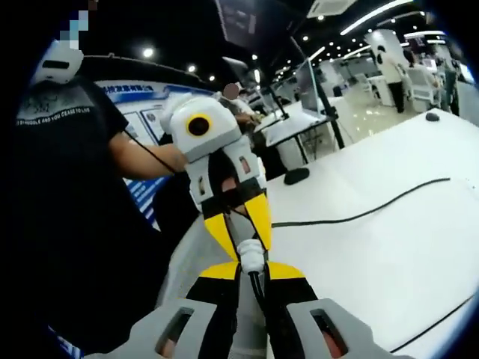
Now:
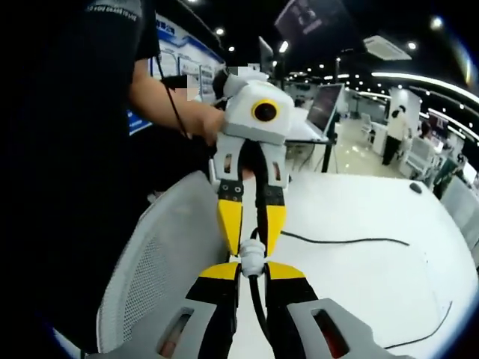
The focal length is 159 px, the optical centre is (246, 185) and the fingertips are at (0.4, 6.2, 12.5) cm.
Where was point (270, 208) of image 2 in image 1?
[249, 203]
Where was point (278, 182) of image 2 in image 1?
[248, 174]
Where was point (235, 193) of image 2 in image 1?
[215, 207]
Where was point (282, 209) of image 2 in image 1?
[262, 198]
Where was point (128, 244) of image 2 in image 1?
[165, 279]
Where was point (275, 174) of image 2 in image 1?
[243, 169]
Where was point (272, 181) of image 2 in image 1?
[242, 177]
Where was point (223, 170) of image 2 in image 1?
[200, 194]
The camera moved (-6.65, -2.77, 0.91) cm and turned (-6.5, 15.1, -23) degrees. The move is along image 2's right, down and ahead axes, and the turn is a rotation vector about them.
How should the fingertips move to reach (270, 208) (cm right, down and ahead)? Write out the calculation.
In image 1: (249, 203)
Lens distortion: small
Without the rotation = (249, 203) rotated by (6.5, -15.1, 23) degrees = (204, 177)
Parallax in x = 204 - 270 = -66 px
Pixels from centre = 204 - 246 = -42 px
Depth = (focal length · move right - pixels from centre · move ahead) / parallax = (159 · (-6.65) - (-42) · 0.91) / (-66) = (-1057.35 - (-38.22)) / (-66) = -1019.13 / (-66) = 15.4 cm
Right of the camera = (x - centre x) · depth / focal length = (270 - 246) · 15.4 / 159 = 2.3 cm
Down from the camera = (y - centre y) · depth / focal length = (208 - 185) · 15.4 / 159 = 2.2 cm
Offset = (right, down, depth) - fingertips = (2.3, 2.2, 15.4) - (0.4, 6.2, 12.5) = (1.9, -4.0, 2.9) cm
Between the fingers? no
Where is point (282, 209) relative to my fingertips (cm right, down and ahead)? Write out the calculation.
In image 1: (262, 198)
Lens distortion: small
Without the rotation = (262, 198) rotated by (6.5, -15.1, 23) degrees = (218, 177)
Parallax in x = 218 - 282 = -64 px
Pixels from centre = 218 - 246 = -28 px
Depth = (focal length · move right - pixels from centre · move ahead) / parallax = (159 · (-6.65) - (-28) · 0.91) / (-64) = (-1057.35 - (-25.48)) / (-64) = -1031.87 / (-64) = 16.1 cm
Right of the camera ≈ 3.8 cm
Down from the camera ≈ 2.4 cm
Offset = (right, down, depth) - fingertips = (3.8, 2.4, 16.1) - (0.4, 6.2, 12.5) = (3.4, -3.8, 3.6) cm
Between the fingers? no
